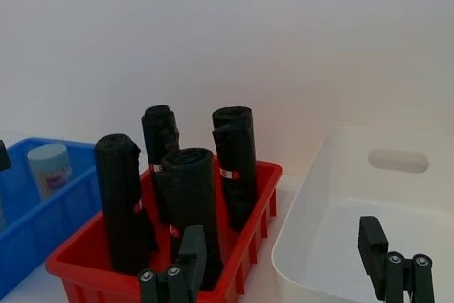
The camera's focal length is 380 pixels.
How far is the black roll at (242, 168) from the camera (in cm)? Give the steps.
True size ≈ 4.1 cm
Edge pixels: (220, 170), (255, 167)
Size in pixels = √((255 - 220)² + (170 - 167)²) = 35 px
Distance from the camera = focal length × true size / size in pixels = 380 × 4.1 / 35 = 44.5 cm
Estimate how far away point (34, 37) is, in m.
0.668
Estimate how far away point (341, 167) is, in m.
0.530
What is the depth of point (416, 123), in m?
0.532
